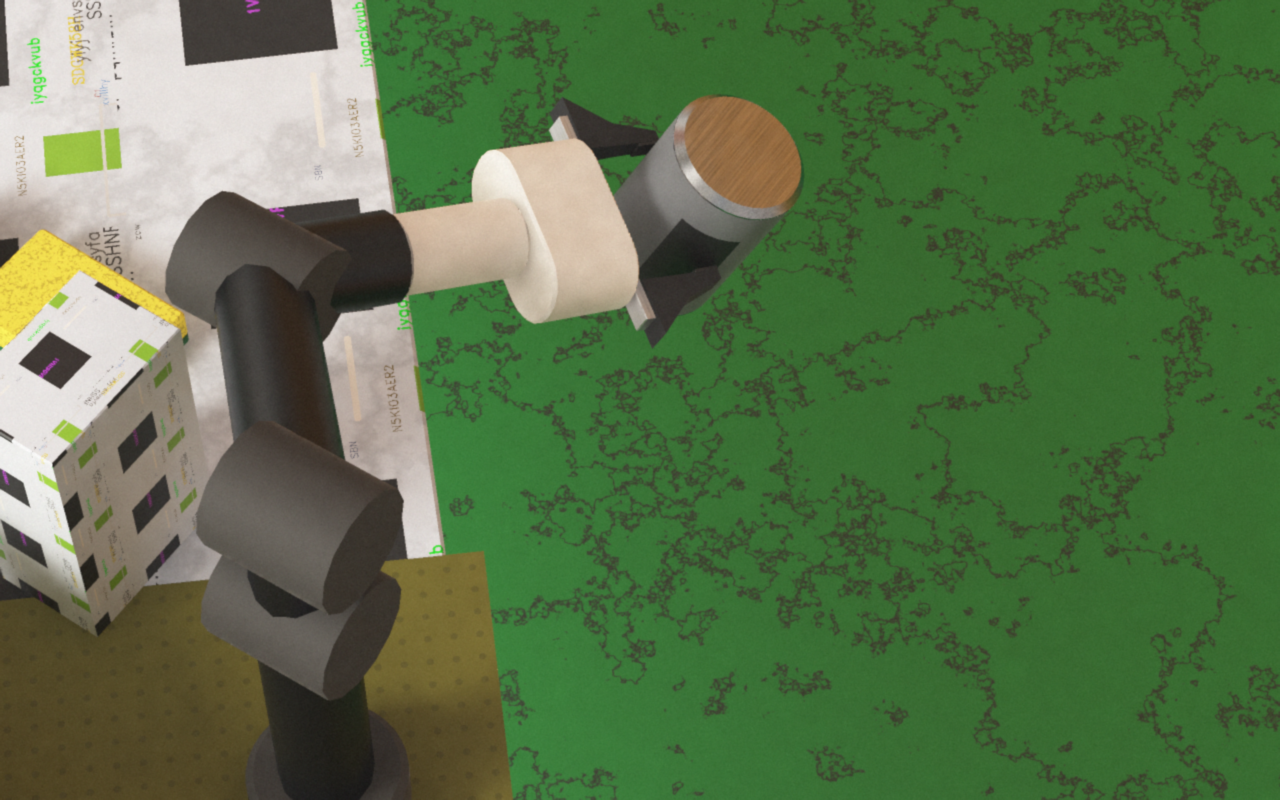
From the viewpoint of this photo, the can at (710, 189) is 5.0 ft away.
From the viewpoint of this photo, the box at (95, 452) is 4.8 ft away.
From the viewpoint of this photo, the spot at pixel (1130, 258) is 8.7 ft away.
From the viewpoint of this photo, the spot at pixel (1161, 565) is 8.1 ft away.
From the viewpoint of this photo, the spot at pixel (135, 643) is 5.2 ft away.
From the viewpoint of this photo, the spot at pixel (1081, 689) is 7.9 ft away.
